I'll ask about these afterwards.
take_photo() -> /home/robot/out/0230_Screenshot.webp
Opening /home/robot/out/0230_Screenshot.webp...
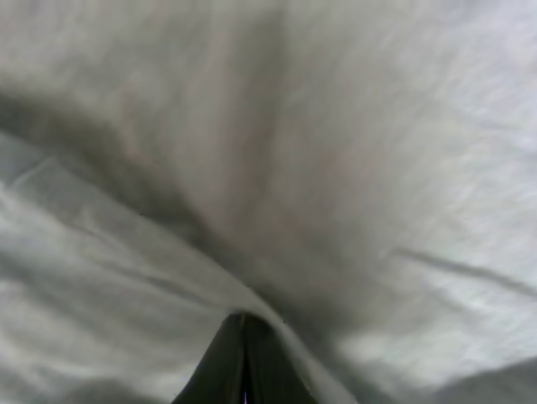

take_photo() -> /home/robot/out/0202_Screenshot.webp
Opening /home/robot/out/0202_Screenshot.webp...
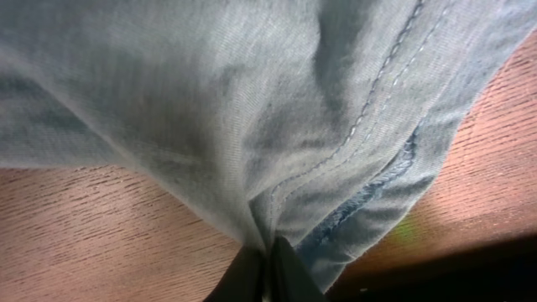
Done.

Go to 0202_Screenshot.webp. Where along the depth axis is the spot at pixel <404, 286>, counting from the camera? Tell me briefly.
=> That's 15.0 centimeters.
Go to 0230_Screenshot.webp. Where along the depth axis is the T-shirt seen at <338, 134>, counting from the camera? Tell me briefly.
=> Around 10.2 centimeters.
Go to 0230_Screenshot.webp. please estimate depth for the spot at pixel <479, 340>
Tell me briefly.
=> About 10.1 centimeters.
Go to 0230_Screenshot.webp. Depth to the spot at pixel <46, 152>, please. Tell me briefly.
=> Approximately 10.5 centimeters.
